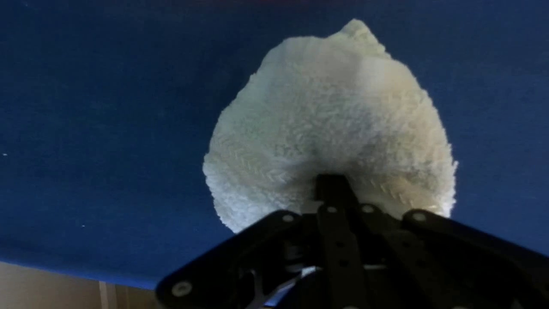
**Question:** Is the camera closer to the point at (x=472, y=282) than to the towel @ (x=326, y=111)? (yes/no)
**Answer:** yes

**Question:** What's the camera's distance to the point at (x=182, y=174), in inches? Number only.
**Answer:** 10.8

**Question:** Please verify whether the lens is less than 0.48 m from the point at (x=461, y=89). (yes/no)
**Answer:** yes

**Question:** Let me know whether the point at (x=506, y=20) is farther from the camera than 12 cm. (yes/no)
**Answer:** yes

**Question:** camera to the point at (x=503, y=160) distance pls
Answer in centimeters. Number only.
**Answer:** 25.1

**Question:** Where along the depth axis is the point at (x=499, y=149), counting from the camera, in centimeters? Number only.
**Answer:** 24.8

